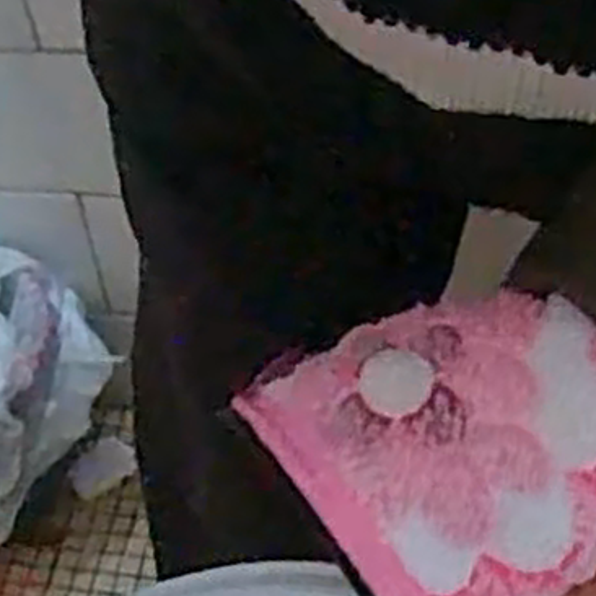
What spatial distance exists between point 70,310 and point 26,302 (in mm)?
40

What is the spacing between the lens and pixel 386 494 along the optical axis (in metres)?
0.34

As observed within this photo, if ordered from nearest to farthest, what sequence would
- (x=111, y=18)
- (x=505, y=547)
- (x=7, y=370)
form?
(x=505, y=547) → (x=111, y=18) → (x=7, y=370)

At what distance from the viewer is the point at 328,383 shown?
0.37 metres

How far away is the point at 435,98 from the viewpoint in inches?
14.31

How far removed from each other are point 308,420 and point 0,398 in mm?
718

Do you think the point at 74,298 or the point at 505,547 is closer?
the point at 505,547

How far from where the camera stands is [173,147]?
0.54 m

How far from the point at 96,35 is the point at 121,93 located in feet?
0.09

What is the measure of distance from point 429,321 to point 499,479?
0.189ft

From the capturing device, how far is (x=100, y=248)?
1141 millimetres

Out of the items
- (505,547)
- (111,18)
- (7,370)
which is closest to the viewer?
(505,547)

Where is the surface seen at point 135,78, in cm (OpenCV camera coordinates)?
(-7.1, -9.6, 54.3)

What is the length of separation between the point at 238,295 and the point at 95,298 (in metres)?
0.61

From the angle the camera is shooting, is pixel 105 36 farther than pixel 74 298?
No

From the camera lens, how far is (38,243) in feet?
3.70

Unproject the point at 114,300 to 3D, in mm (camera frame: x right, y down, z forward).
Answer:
(-169, 2, 1144)

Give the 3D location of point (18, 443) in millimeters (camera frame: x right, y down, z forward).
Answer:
(-234, 122, 1040)

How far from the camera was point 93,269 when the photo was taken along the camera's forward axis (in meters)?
1.14

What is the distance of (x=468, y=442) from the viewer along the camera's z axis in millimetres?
342

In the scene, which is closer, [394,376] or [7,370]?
[394,376]

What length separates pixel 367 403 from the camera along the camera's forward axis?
1.177ft

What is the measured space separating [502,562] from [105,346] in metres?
0.82
